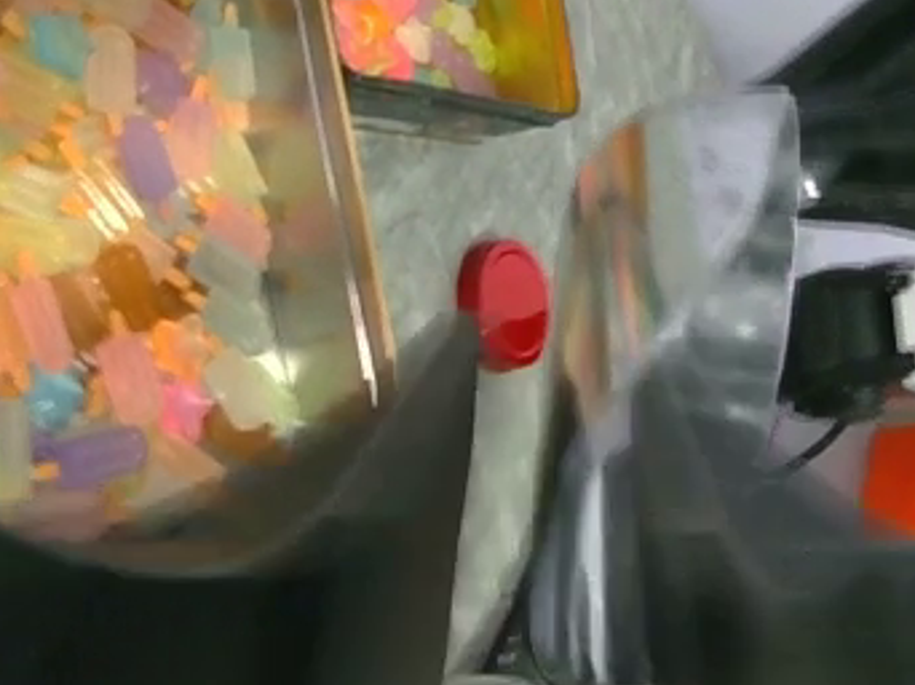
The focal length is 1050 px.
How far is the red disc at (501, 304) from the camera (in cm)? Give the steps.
Physical span ≈ 6.2 cm
Edges: (501, 239), (501, 370)
Span in pixels = 370 − 239 = 131 px
Depth = focal length × physical span ÷ span in pixels = 1050 × 6.2 ÷ 131 = 49.7 cm
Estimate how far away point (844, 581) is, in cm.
3.4
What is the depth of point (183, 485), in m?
0.326
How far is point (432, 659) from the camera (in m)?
0.109
